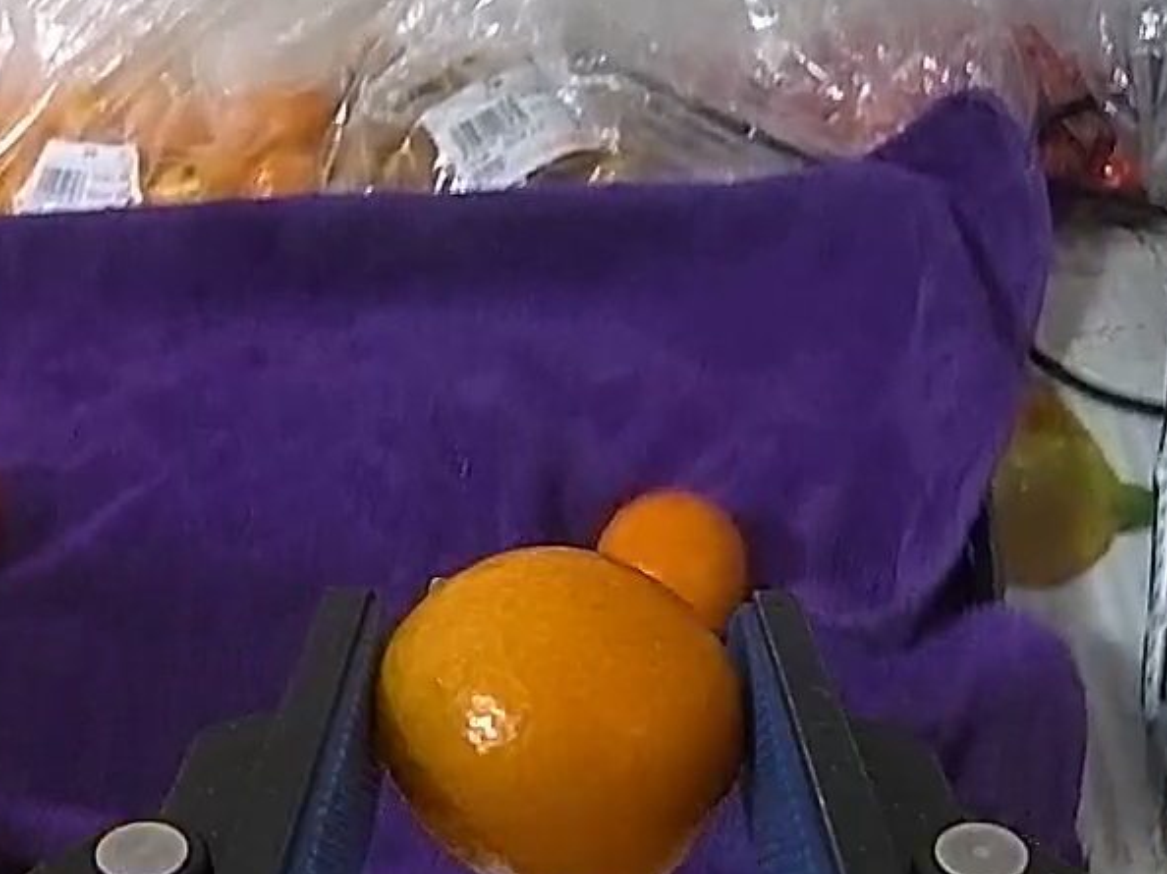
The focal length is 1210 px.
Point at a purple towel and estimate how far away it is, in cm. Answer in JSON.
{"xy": [224, 411], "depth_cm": 33.2}
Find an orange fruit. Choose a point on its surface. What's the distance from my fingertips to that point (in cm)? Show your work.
Where the fingertips would meet: pixel (570, 650), depth ≈ 12.9 cm
Orange fruit: pixel (553, 704), depth ≈ 9.9 cm
Ahead = object depth - fingertip depth = 9.9 - 12.9 = -3.0 cm
Right of the fingertips ≈ -0.2 cm
Down from the fingertips ≈ -0.4 cm
Straight-line distance = √(ahead² + right² + down²) = √((-3.0)² + (-0.2)² + (-0.4)²) = 3.0 cm
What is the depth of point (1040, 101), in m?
0.34
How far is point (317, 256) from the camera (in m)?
0.35
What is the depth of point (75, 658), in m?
0.26
